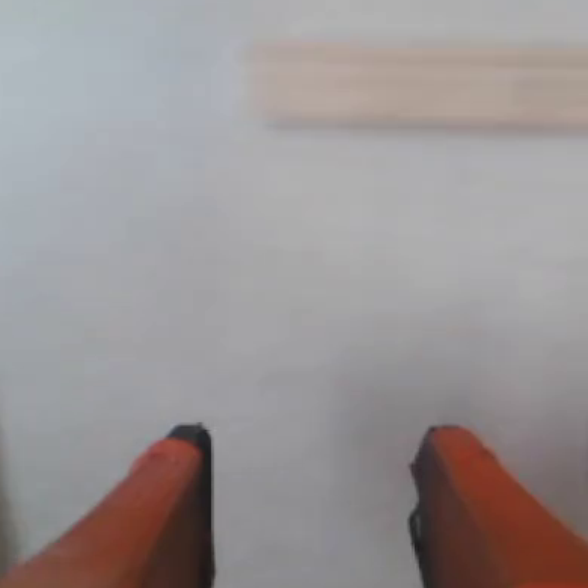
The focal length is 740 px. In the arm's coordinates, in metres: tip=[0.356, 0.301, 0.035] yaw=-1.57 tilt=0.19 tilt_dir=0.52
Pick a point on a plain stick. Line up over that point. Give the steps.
Plain stick: at (453, 83)
Where the gripper would land: (338, 382)
Gap right in the picture ≈ 0.021 m
Gap up in the picture ≈ 0.066 m
Picture right, in the arm's axes = (cos(yaw), sin(yaw)) = (cos(-1.57), sin(-1.57)) = (0.001, -1.000)
Picture up, in the arm's axes = (-sin(yaw), cos(yaw)) = (1.000, 0.001)
Move = gap right × picture right + gap up × picture up = 0.021 × (0.001, -1.000) + 0.066 × (1.000, 0.001) = (0.066, -0.021) m
Goal = tip + move = (0.356, 0.301) + (0.066, -0.021) = (0.422, 0.280) m
Distance to move = √(0.066² + (-0.021)²) = 0.069 m
Lined up to begin with (within 0.02 m)? 0.069 ≥ 0.02, so no
